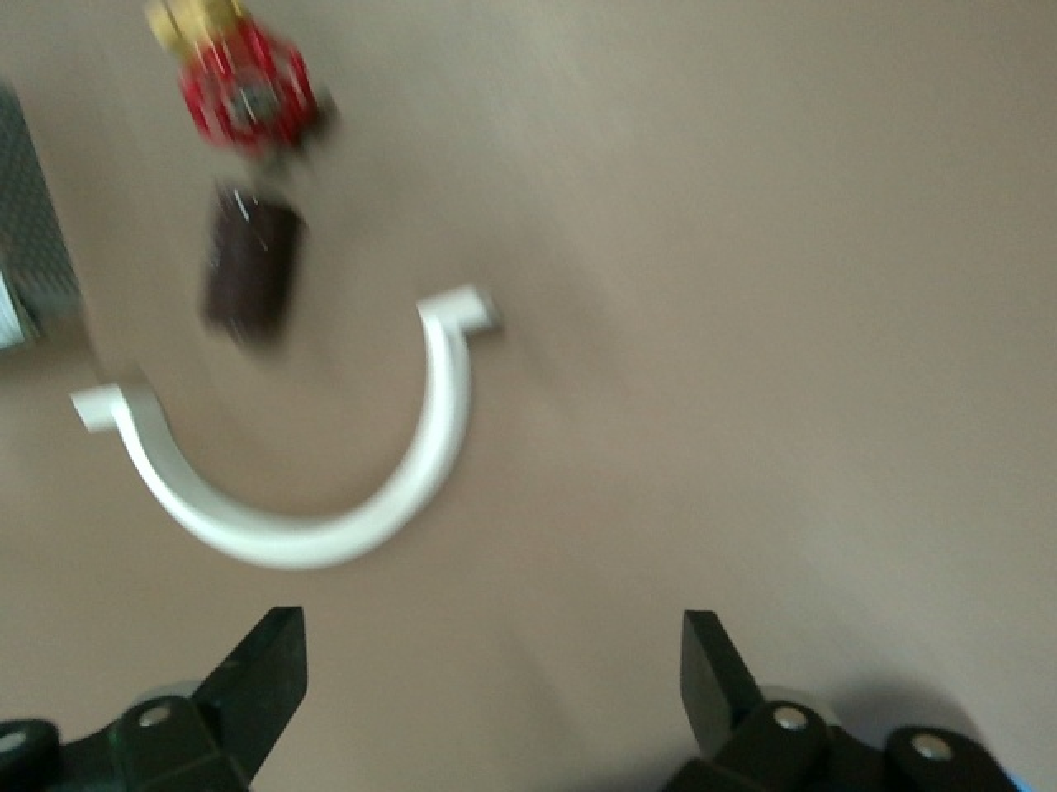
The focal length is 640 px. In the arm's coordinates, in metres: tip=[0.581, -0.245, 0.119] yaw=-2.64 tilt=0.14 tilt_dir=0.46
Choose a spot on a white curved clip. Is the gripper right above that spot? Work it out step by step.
White curved clip: at (311, 543)
Spot straight below the gripper: (549, 519)
Error right in the picture ≈ -0.104 m
Error up in the picture ≈ -0.008 m
Picture right, in the arm's axes = (cos(yaw), sin(yaw)) = (cos(-2.64), sin(-2.64)) = (-0.877, -0.481)
Picture up, in the arm's axes = (-sin(yaw), cos(yaw)) = (0.481, -0.877)
Move = error right × picture right + error up × picture up = -0.104 × (-0.877, -0.481) + (-0.008) × (0.481, -0.877) = (0.087, 0.057) m
New position = tip + move = (0.581, -0.245) + (0.087, 0.057) = (0.668, -0.188) m
Distance to move = √(0.087² + 0.057²) = 0.104 m
Lined up (within 0.02 m)? 0.104 ≥ 0.02, so no
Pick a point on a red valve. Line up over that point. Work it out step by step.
Red valve: at (250, 91)
Spot straight below the gripper: (549, 519)
Error right in the picture ≈ -0.111 m
Error up in the picture ≈ 0.180 m
Picture right, in the arm's axes = (cos(yaw), sin(yaw)) = (cos(-2.64), sin(-2.64)) = (-0.877, -0.481)
Picture up, in the arm's axes = (-sin(yaw), cos(yaw)) = (0.481, -0.877)
Move = error right × picture right + error up × picture up = -0.111 × (-0.877, -0.481) + 0.180 × (0.481, -0.877) = (0.184, -0.104) m
New position = tip + move = (0.581, -0.245) + (0.184, -0.104) = (0.765, -0.349) m
Distance to move = √(0.184² + (-0.104)²) = 0.211 m
Lined up before moving (within 0.02 m)? 0.211 ≥ 0.02, so no
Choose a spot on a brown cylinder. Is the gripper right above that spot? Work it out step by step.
Brown cylinder: at (250, 273)
Spot straight below the gripper: (549, 519)
Error right in the picture ≈ -0.126 m
Error up in the picture ≈ 0.111 m
Picture right, in the arm's axes = (cos(yaw), sin(yaw)) = (cos(-2.64), sin(-2.64)) = (-0.877, -0.481)
Picture up, in the arm's axes = (-sin(yaw), cos(yaw)) = (0.481, -0.877)
Move = error right × picture right + error up × picture up = -0.126 × (-0.877, -0.481) + 0.111 × (0.481, -0.877) = (0.164, -0.037) m
New position = tip + move = (0.581, -0.245) + (0.164, -0.037) = (0.745, -0.282) m
Distance to move = √(0.164² + (-0.037)²) = 0.168 m
Lined up (within 0.02 m)? 0.168 ≥ 0.02, so no
